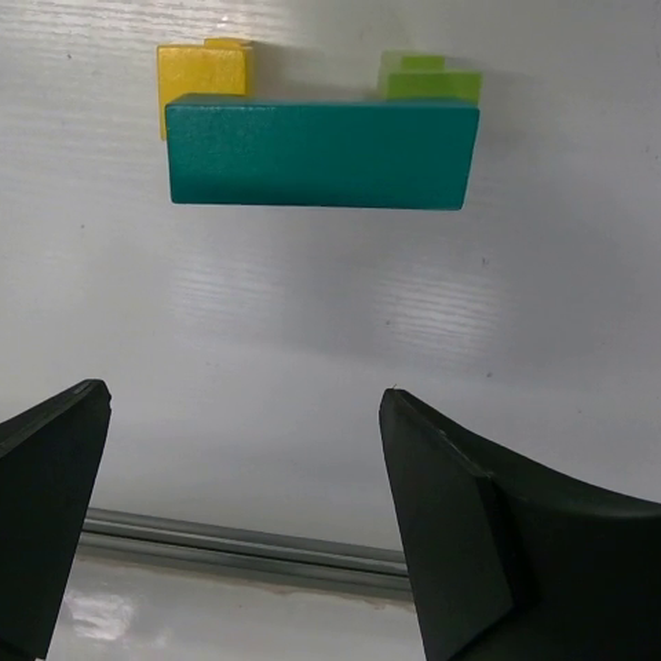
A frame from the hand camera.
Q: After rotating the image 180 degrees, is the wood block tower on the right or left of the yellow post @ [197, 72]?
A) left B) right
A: A
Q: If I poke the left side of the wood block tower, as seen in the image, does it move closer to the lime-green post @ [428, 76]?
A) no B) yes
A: B
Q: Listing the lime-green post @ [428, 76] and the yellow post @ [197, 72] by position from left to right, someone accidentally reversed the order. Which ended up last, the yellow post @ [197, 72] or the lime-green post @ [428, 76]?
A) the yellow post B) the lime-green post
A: A
